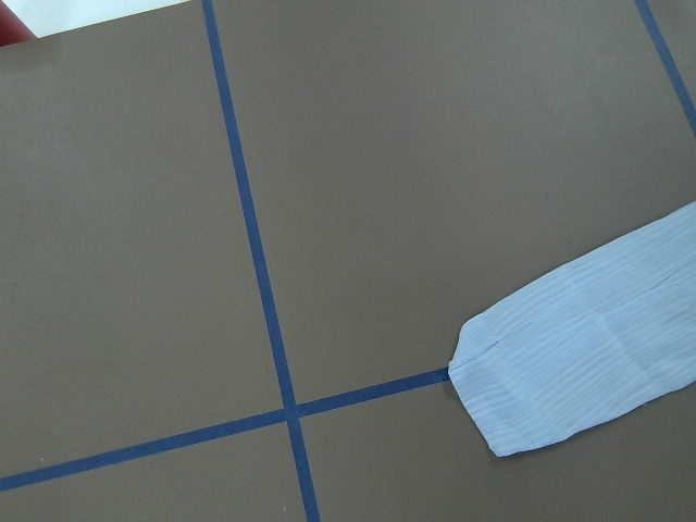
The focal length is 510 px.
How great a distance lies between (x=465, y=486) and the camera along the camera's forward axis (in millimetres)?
386

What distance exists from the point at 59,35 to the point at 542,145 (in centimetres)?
46.9

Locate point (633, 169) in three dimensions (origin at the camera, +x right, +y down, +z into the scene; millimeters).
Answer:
(246, -82, 437)

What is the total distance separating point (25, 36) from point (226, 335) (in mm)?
424

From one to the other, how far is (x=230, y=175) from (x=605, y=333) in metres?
0.341

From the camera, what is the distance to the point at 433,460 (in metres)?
0.391

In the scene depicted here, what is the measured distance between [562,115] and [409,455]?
32.0 centimetres

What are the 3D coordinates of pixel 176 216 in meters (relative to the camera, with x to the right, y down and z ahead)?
(-0.150, -0.041, 0.442)

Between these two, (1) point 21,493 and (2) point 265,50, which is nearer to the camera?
(1) point 21,493

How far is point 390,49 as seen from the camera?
472 millimetres

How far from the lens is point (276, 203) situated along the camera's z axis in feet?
1.450

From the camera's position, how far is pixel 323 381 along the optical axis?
40.7 centimetres

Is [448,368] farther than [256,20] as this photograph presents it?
No

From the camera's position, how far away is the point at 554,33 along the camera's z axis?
18.48 inches

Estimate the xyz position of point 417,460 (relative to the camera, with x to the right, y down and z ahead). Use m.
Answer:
(0.053, 0.152, 0.392)

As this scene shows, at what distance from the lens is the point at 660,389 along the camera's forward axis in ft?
1.291

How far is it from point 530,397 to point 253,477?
0.735 ft

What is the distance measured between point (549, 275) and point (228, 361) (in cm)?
27.2

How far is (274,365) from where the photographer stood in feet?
1.348

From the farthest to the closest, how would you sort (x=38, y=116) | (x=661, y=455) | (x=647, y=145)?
1. (x=38, y=116)
2. (x=647, y=145)
3. (x=661, y=455)

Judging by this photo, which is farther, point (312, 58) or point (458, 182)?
point (312, 58)

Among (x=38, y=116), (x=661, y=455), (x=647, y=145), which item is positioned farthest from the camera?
(x=38, y=116)

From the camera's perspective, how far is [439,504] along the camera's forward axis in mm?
384
